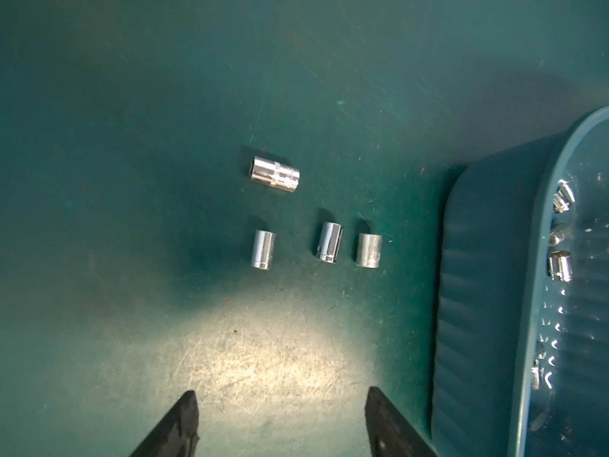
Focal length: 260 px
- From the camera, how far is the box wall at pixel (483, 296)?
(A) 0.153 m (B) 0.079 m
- A
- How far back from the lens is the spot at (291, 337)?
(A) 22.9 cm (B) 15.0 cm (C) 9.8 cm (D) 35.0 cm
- B
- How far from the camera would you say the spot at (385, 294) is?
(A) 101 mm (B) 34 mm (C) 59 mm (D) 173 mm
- D
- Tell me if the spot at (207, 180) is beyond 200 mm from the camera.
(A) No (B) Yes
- A
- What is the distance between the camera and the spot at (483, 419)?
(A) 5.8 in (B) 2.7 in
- A
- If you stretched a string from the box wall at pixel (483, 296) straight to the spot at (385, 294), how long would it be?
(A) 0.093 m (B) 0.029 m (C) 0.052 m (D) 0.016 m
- C
